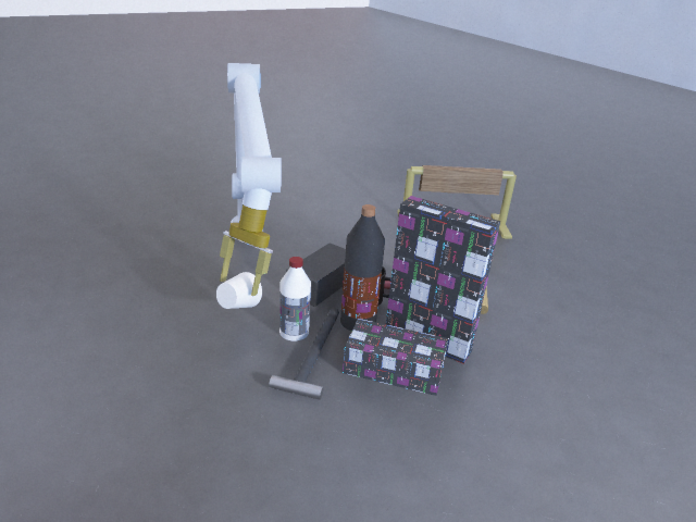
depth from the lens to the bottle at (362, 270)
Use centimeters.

134

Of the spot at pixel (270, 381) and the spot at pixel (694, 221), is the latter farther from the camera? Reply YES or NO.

YES

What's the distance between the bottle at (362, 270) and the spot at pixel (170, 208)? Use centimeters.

87

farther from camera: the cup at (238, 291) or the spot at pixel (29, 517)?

cup at (238, 291)

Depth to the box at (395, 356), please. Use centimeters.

125

